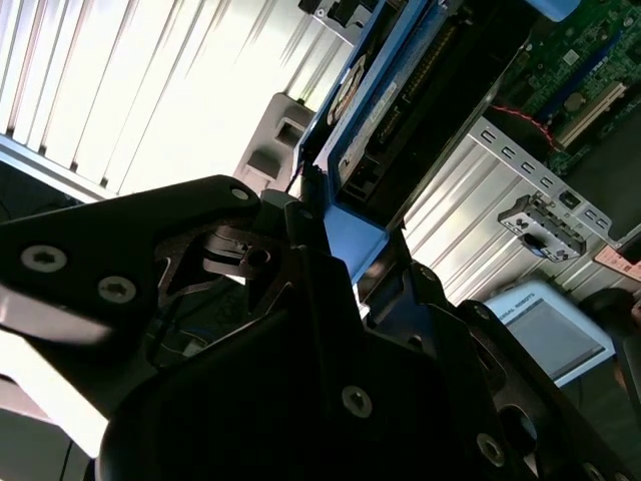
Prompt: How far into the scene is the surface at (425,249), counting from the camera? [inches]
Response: Depth: 21.8 inches.

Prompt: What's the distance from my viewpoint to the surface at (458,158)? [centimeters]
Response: It's 48.7 centimeters away.

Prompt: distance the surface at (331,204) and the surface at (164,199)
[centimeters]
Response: roughly 5.6 centimeters

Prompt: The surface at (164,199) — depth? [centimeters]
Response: Around 9.2 centimeters.

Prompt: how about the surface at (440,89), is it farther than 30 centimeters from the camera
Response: no

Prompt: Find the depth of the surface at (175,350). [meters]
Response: Close to 1.772 meters.

